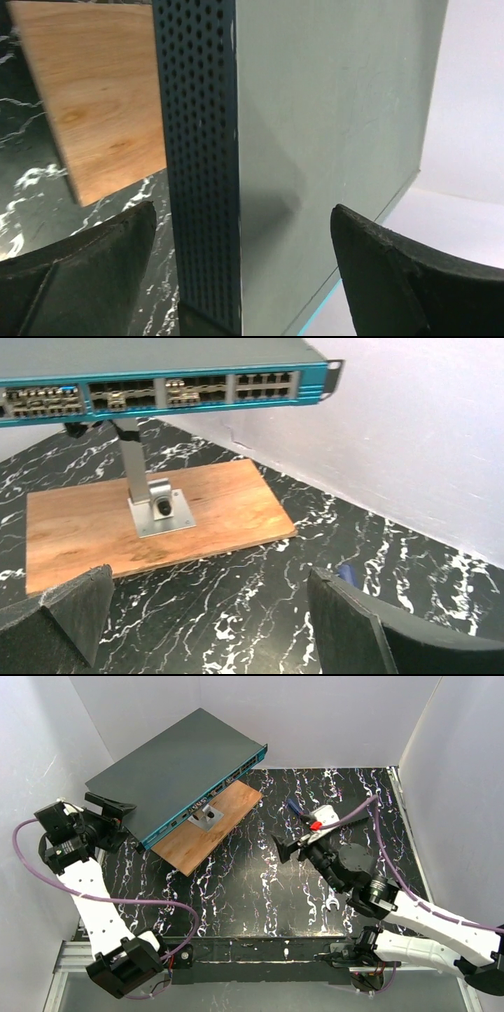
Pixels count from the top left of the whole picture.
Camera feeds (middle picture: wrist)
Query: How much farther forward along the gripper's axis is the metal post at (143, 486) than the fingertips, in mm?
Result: 321 mm.
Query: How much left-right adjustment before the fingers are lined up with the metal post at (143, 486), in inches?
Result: 4.6 in to the left.
